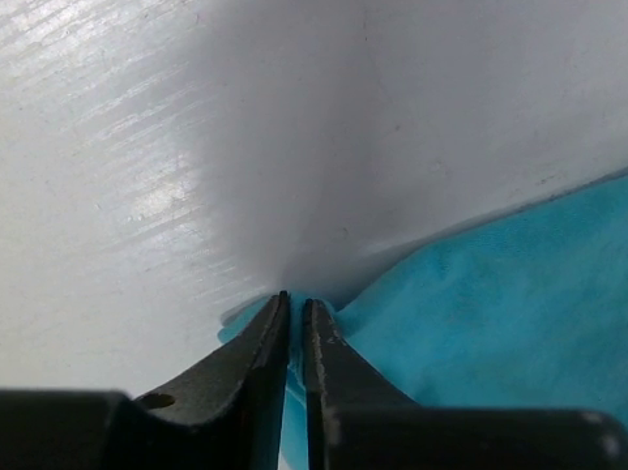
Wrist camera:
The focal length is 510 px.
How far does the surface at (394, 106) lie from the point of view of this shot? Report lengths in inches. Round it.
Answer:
5 in from the camera.
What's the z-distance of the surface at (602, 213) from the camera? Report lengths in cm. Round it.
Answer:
That's 14 cm.
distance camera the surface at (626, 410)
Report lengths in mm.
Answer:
196 mm, roughly.
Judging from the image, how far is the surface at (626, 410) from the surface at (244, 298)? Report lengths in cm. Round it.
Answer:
Looks like 16 cm.
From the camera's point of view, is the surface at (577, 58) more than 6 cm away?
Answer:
Yes.
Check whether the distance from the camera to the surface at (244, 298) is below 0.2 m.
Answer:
Yes.
